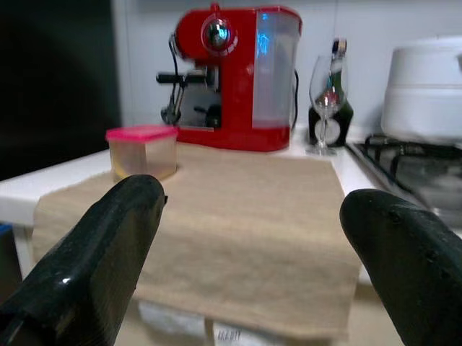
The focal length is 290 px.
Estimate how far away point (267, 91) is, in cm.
56.2
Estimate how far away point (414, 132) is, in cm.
50.3
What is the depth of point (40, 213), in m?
0.312
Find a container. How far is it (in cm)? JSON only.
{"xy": [142, 152], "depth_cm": 35.2}
